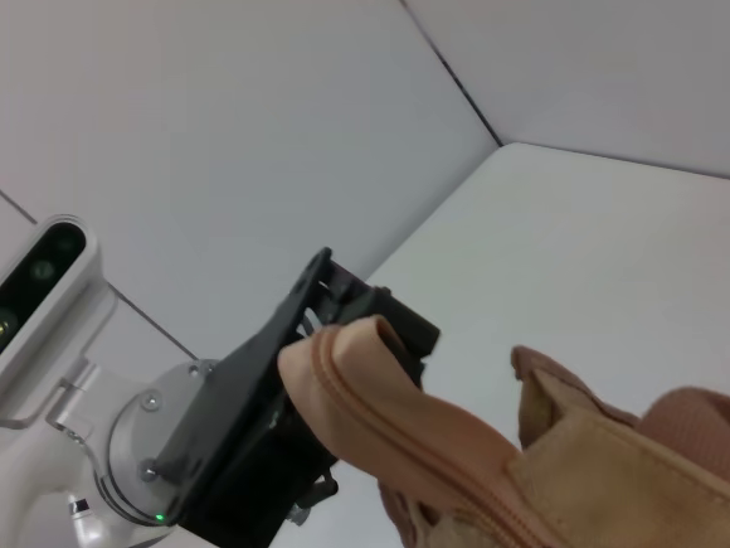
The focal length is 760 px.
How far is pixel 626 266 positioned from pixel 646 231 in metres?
0.035

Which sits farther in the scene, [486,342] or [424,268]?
[424,268]

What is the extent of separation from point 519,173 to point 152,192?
1.170 ft

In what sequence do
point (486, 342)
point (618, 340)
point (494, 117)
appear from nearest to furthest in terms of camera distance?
point (618, 340) → point (486, 342) → point (494, 117)

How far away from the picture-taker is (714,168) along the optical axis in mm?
577

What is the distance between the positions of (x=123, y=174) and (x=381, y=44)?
0.287 meters

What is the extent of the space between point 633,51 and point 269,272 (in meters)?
0.413

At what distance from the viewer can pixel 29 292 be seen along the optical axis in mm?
300

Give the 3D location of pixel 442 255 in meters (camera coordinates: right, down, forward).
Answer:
(0.076, -0.019, 0.745)

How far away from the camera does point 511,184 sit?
0.753 metres

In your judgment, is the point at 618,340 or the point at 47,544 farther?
the point at 47,544

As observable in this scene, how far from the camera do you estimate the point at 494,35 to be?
0.688m

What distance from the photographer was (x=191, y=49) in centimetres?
71.1

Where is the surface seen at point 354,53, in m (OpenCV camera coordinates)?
(-0.011, -0.222, 0.773)

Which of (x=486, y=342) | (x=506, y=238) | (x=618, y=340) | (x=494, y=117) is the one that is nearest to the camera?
(x=618, y=340)

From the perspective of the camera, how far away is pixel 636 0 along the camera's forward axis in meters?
0.508

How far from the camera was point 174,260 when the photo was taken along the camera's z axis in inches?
29.60

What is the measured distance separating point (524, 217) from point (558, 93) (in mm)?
113

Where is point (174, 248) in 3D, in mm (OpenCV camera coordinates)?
(-186, -25, 749)

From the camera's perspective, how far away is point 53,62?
0.669m

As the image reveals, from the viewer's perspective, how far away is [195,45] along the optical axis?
2.334 feet

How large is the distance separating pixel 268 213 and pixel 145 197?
12.1cm

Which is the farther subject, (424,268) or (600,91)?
(424,268)
